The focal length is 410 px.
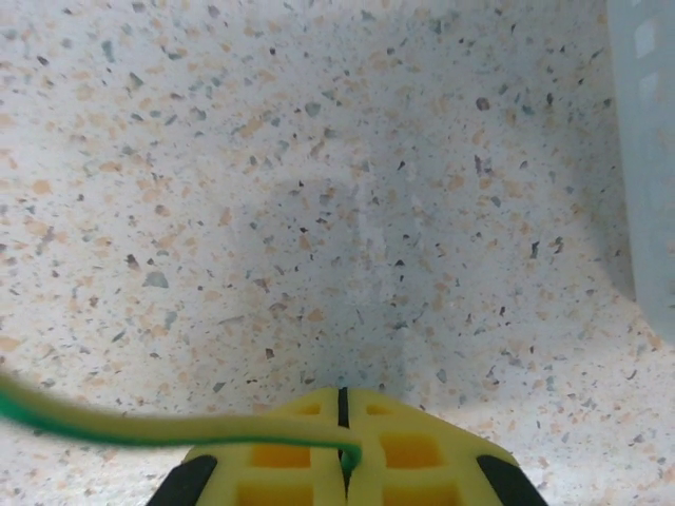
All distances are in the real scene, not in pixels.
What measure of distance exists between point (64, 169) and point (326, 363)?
0.076 m

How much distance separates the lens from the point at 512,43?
10.1 cm

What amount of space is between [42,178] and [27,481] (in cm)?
7.1

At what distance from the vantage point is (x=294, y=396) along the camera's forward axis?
102mm

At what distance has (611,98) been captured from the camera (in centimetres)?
10.4

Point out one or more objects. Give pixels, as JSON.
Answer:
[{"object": "green cable", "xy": [158, 431]}]

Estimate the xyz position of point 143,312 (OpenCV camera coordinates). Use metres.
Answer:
(-0.046, 0.013, 0.097)

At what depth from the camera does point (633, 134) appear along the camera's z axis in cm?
10.1

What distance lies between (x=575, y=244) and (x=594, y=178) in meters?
0.017

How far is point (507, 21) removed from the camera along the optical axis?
0.331ft

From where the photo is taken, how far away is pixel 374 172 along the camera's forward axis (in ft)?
0.329

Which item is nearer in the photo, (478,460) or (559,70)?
(478,460)

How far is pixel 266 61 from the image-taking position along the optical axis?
0.315 feet

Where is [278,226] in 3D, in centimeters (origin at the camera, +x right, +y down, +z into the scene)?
(-1.4, -0.7, 9.9)

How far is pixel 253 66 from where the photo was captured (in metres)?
0.096

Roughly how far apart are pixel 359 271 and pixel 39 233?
7.4 centimetres
